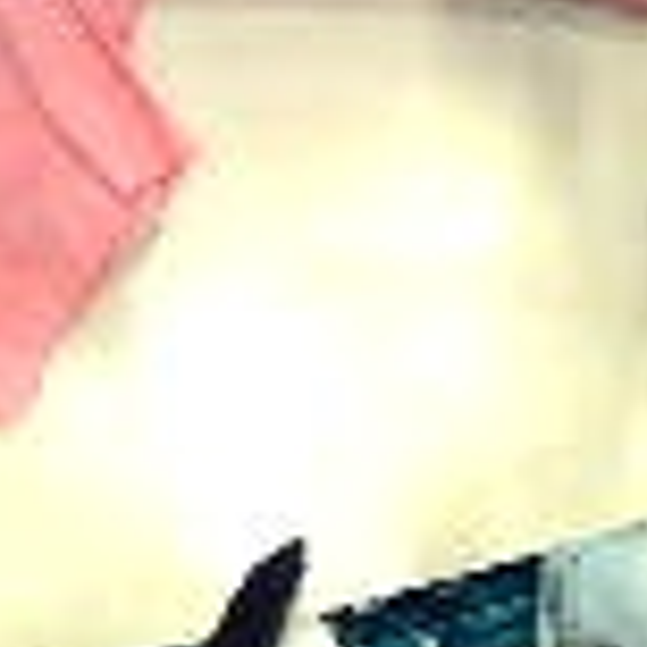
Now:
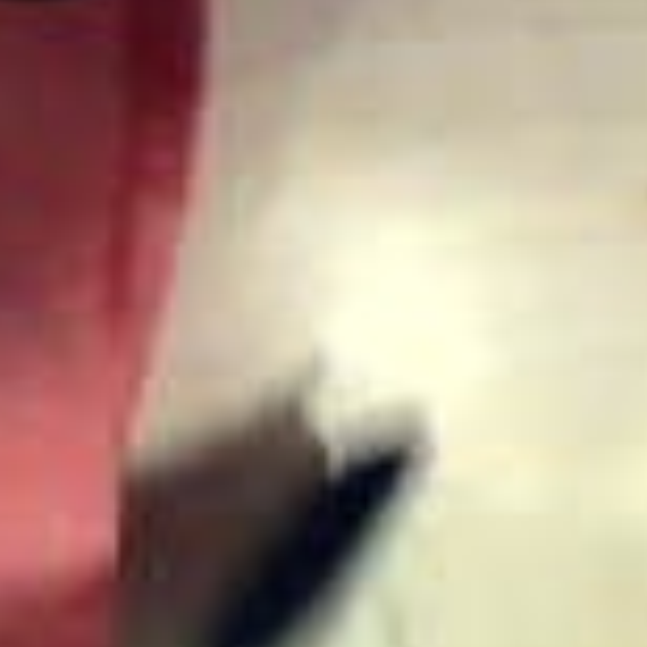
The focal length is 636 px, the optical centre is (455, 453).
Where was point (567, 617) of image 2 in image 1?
[174, 418]
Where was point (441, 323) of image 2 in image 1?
[144, 307]
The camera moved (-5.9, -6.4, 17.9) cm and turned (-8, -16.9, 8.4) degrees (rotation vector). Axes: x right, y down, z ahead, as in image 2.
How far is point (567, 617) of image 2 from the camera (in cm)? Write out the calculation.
Match in image 1: (174, 418)
Lens distortion: too large to triangulate
Depth by eye ≈ 9.0 cm
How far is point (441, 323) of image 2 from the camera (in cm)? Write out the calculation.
Match in image 1: (144, 307)
Lens distortion: too large to triangulate
Depth by eye ≈ 7.0 cm
